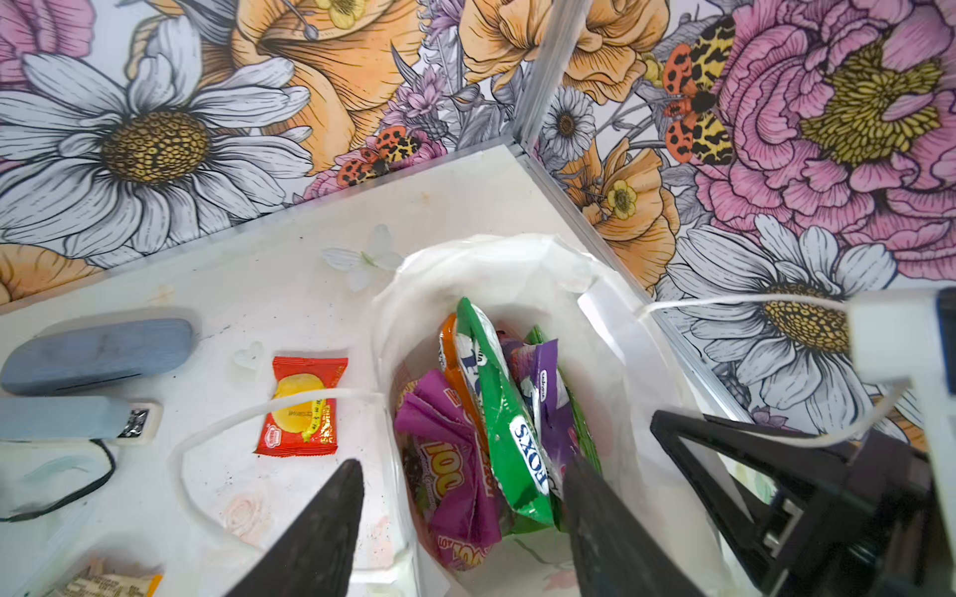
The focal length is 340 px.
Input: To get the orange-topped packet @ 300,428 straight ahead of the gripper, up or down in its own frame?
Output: Shift down.
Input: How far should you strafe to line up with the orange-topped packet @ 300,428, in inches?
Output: About 7.1 inches left.
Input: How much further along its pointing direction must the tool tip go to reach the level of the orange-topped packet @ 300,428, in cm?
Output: Roughly 20.7 centimeters.
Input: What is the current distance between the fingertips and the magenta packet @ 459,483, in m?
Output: My estimate: 0.207 meters.
